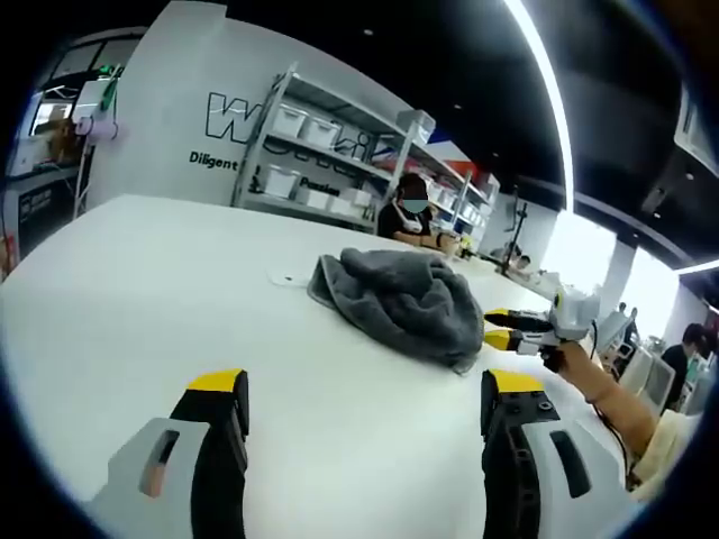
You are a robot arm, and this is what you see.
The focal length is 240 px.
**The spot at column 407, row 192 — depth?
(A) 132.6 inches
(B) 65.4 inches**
B

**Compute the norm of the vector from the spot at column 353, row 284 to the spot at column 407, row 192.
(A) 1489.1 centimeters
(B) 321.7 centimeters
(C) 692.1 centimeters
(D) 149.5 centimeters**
D

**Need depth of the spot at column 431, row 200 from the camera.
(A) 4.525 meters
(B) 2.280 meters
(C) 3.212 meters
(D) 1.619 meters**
C

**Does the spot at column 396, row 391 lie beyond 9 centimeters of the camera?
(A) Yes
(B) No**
A

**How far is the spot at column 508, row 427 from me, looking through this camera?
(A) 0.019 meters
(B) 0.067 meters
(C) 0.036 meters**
B

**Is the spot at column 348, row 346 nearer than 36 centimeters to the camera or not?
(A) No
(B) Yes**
B

